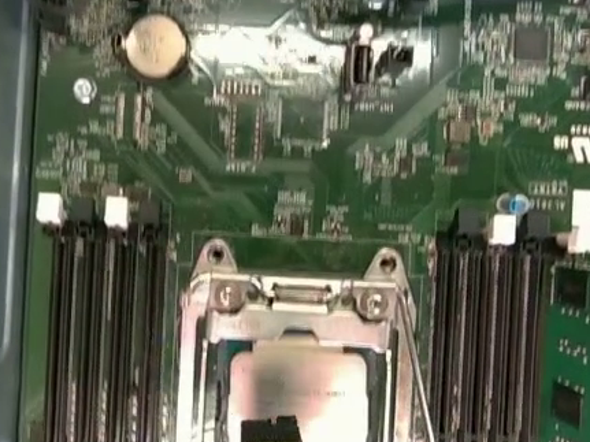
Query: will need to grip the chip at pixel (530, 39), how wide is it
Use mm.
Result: 11 mm
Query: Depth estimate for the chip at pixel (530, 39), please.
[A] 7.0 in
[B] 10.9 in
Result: A
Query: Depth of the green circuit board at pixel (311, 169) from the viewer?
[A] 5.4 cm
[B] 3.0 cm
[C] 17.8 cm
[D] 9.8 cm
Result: C
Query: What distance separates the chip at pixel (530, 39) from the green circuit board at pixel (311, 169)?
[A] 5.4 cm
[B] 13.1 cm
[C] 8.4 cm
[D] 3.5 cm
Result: C
